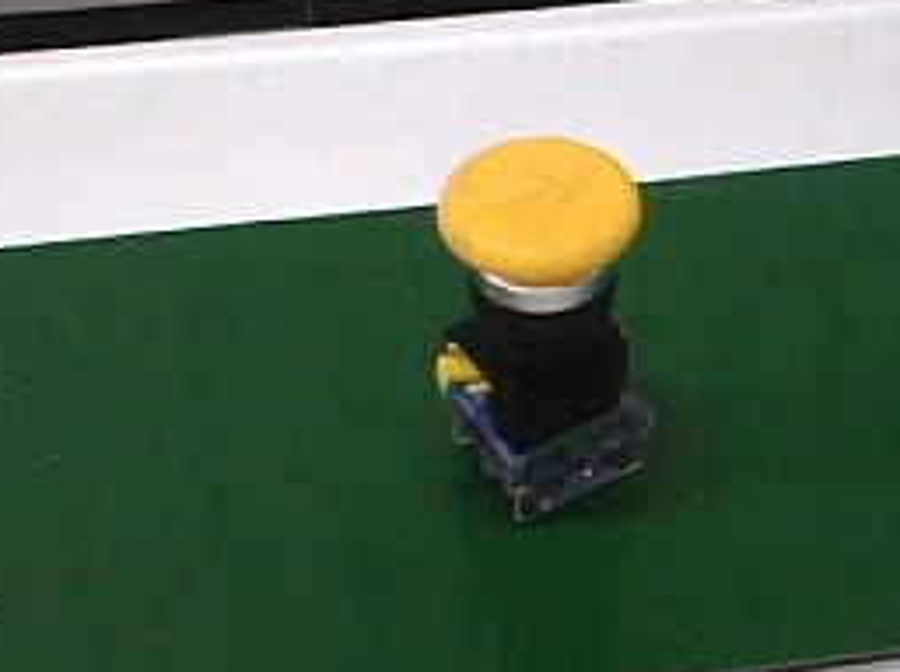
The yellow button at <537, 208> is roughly 36 millimetres across.
